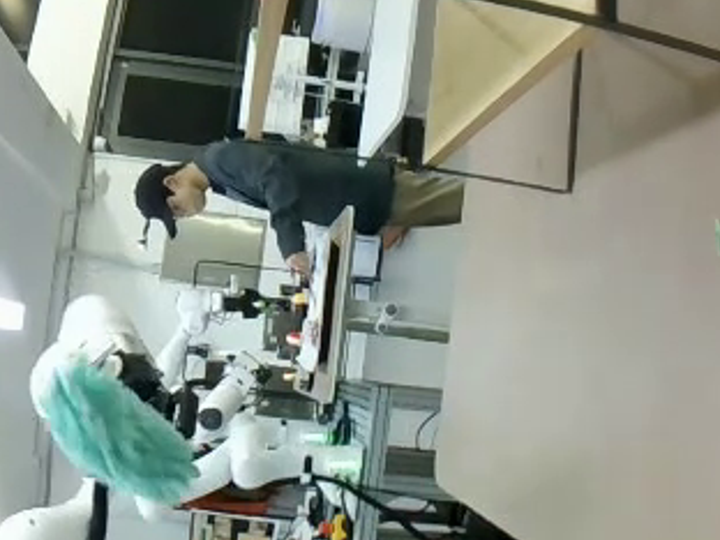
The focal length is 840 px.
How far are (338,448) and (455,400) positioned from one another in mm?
1555

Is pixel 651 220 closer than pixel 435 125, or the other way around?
pixel 651 220

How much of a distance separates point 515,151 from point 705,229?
0.457 metres

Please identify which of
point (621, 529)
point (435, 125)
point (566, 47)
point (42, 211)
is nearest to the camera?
point (566, 47)

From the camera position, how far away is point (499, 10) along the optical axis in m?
0.616

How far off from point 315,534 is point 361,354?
0.774 meters

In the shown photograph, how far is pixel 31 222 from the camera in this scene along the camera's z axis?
5.008 m

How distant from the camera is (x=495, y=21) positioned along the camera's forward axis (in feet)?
2.057

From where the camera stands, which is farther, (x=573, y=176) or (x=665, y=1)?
(x=573, y=176)

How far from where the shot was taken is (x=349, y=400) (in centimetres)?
273.1

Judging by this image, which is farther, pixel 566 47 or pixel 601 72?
pixel 601 72

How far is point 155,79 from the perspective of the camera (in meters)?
5.987

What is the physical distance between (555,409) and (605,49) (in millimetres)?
358

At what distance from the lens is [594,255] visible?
767mm

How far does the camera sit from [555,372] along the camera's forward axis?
81.4cm

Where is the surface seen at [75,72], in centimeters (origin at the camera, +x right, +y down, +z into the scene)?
(-199.7, -142.9, 564.3)

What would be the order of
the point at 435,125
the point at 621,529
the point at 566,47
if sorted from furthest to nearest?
1. the point at 435,125
2. the point at 621,529
3. the point at 566,47

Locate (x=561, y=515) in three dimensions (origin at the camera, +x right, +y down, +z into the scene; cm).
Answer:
(19.1, 22.7, 75.0)

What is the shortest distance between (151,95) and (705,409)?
5.889 m

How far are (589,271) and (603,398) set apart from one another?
12.9 cm

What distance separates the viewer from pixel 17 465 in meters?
4.924

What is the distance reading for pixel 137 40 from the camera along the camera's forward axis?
5.920 meters

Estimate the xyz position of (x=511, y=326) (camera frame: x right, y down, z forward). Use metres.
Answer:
(0.174, 0.063, 0.957)
